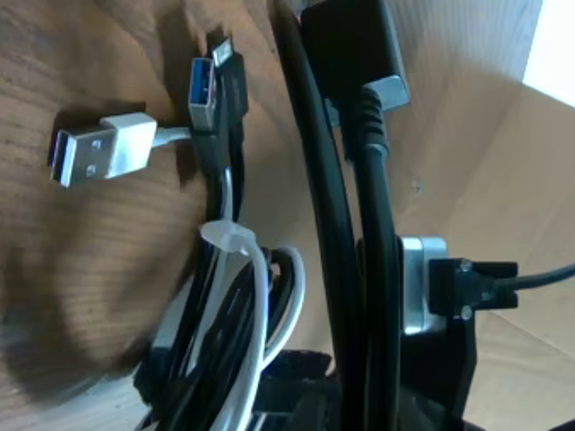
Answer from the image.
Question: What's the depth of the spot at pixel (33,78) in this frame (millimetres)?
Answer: 114 millimetres

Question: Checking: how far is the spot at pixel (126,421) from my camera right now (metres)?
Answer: 0.236 metres

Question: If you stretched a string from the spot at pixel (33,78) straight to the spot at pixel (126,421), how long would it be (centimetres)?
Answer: 16.6 centimetres

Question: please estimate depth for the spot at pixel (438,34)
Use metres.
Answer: 0.343 metres

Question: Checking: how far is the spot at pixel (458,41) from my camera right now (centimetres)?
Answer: 39.8 centimetres

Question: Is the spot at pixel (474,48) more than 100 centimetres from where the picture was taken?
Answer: no

